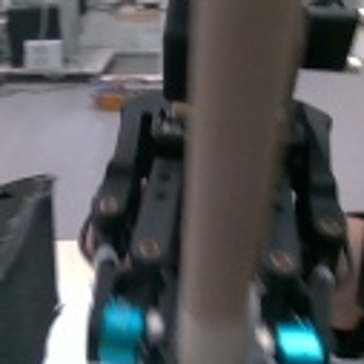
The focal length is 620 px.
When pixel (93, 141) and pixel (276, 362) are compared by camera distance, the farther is pixel (93, 141).
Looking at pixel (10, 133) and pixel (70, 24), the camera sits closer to pixel (10, 133).
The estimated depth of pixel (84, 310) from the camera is 51 centimeters.
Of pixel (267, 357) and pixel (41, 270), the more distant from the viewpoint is pixel (267, 357).
